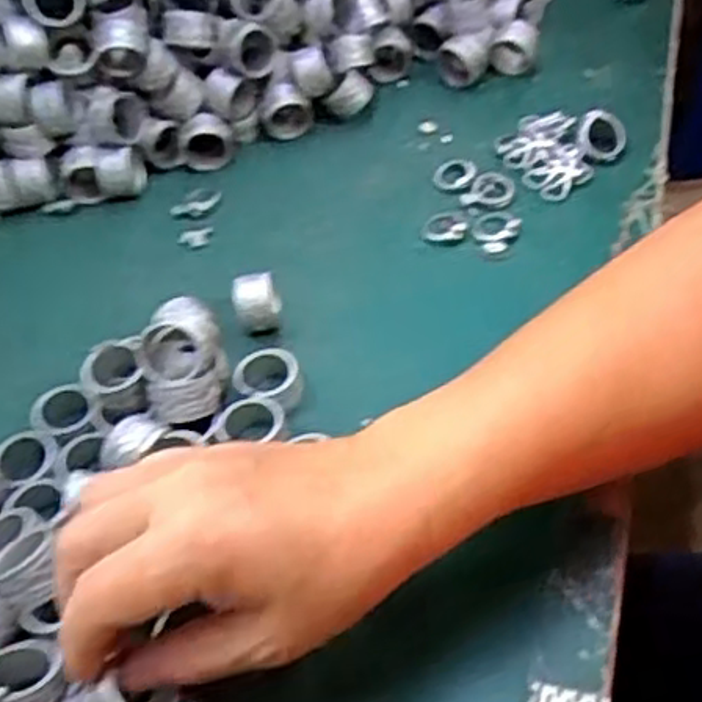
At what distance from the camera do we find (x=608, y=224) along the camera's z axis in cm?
48.2

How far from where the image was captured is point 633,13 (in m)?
0.59

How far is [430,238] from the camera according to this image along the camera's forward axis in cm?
49.6

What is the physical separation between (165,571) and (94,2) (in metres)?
0.36

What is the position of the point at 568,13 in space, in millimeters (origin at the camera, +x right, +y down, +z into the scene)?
(136, -210, 592)

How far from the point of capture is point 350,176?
0.54 m

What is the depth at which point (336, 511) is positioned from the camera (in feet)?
0.99

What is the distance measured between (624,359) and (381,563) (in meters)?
0.11

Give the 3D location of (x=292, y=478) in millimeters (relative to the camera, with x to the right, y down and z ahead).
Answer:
(-19, 41, 308)

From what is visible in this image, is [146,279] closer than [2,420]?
No

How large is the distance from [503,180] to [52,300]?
0.25m

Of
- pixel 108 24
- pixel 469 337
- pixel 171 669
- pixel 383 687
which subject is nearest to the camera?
pixel 171 669

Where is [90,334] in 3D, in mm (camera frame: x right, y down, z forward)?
(-132, -8, 504)

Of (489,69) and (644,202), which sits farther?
(489,69)

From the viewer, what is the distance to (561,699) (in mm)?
332

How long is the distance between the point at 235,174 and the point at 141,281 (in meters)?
0.08

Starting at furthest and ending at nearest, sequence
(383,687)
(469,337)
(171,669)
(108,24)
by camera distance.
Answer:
1. (108,24)
2. (469,337)
3. (383,687)
4. (171,669)

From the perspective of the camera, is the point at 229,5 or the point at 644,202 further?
the point at 229,5

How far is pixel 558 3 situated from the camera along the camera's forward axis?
593 mm

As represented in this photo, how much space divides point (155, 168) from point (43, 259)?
84mm

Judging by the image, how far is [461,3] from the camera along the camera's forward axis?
55.2 cm

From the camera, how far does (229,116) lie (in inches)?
22.04

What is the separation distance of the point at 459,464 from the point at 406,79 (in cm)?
33.0
